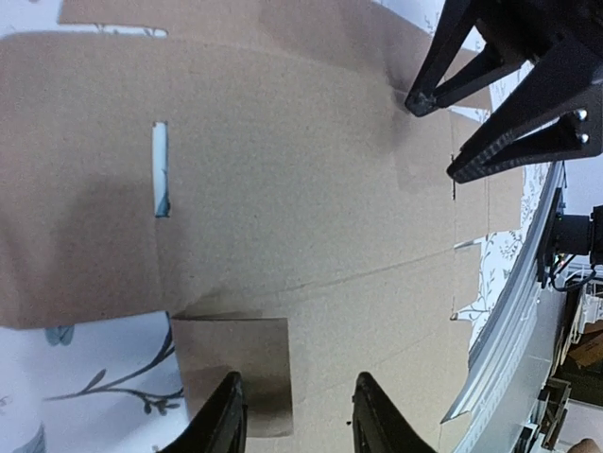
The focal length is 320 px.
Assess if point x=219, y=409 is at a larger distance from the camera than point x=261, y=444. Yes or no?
no
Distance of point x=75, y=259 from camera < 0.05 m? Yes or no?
no
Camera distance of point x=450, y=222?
0.194 m
